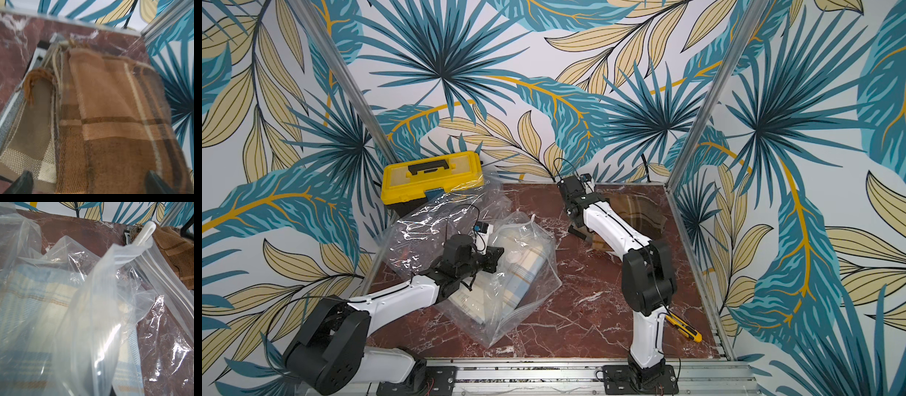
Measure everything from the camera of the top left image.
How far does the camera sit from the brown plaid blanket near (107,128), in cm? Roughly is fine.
It's roughly 21 cm from the lens.
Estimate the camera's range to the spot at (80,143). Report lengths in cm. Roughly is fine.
Looks like 19 cm.
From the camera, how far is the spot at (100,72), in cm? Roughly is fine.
Roughly 24 cm from the viewpoint.
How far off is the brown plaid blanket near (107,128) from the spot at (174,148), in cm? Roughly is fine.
Roughly 10 cm in a straight line.
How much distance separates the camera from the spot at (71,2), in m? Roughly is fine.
It's roughly 0.32 m from the lens.
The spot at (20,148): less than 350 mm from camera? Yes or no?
Yes
